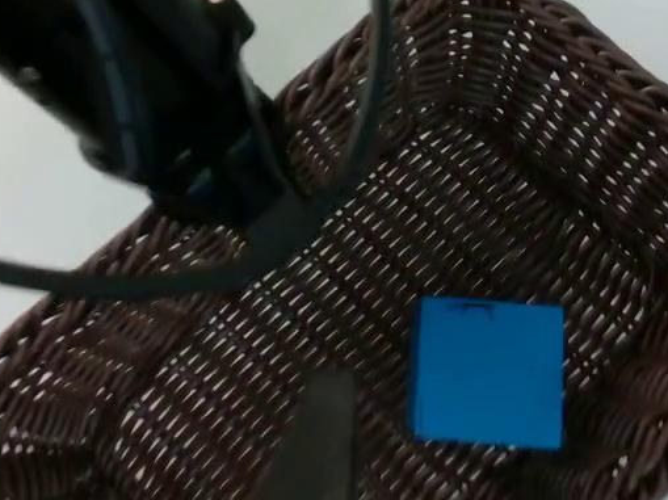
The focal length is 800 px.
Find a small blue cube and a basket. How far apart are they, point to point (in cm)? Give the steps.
Small blue cube: pixel (487, 382), depth ~ 33.2 cm
Basket: pixel (542, 175), depth ~ 41.7 cm
Difference in the image plane ~ 10.1 cm
Depth difference = 41.7 - 33.2 = 8.5 cm
Distance = sqrt(difference in the image plane**2 + depth difference**2) = sqrt(10.1**2 + 8.5**2) = 13.2 cm
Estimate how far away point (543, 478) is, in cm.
33.8
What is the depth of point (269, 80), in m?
0.457
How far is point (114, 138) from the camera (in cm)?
24.7
